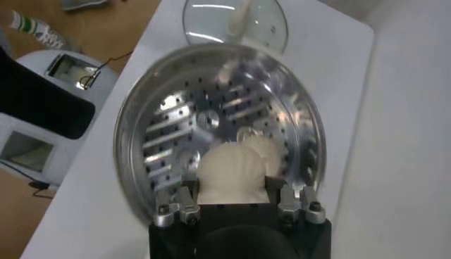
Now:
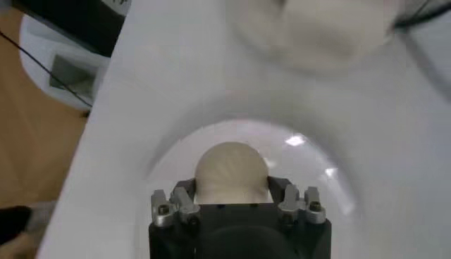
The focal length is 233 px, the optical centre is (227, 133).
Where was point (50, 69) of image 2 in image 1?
[3, 145]
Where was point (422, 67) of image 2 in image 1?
hidden
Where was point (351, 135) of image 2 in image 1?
out of view
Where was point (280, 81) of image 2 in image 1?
hidden
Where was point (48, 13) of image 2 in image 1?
[11, 109]
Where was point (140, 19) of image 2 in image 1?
[80, 171]
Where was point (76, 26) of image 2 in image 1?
[37, 116]
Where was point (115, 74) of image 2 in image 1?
[52, 216]
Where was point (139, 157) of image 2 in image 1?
out of view
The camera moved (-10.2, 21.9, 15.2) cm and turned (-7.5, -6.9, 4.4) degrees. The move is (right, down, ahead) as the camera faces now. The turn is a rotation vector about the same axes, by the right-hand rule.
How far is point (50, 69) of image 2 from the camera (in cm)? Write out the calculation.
Match in image 1: (3, 145)
Lens distortion: small
With the camera's turn undone = (3, 145) rotated by (7.5, 6.9, -4.4) degrees = (52, 129)
Disparity in y = 129 - 69 = 60 px
Pixels from centre = 129 - 133 = -4 px
Depth = (focal length * move down - pixels from centre * move ahead) / disparity = (233 * 21.9 - (-4) * 15.2) / 60 = (5102.7 - (-60.8)) / 60 = 5163.5 / 60 = 86.1 cm
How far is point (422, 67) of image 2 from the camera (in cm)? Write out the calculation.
Match in image 1: hidden, so can't triangulate
Estimated depth: about 38.4 cm
